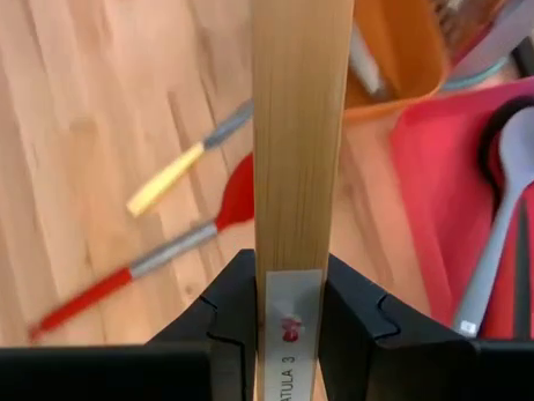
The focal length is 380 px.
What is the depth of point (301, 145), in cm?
7.1
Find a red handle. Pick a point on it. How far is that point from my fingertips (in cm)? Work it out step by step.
Where the fingertips would meet: at (289, 269), depth ≈ 10.9 cm
Red handle: at (113, 282), depth ≈ 40.5 cm
Forward = object depth − fingertip depth = 40.5 − 10.9 = 29.6 cm
Right of the fingertips ≈ -16.0 cm
Down from the fingertips ≈ 6.5 cm
Straight-line distance = √(forward² + right² + down²) = √(29.6² + (-16.0)² + 6.5²) = 34.3 cm
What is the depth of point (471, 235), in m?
0.42
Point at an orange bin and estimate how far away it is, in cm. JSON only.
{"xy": [397, 21], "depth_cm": 41.7}
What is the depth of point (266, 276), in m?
0.08
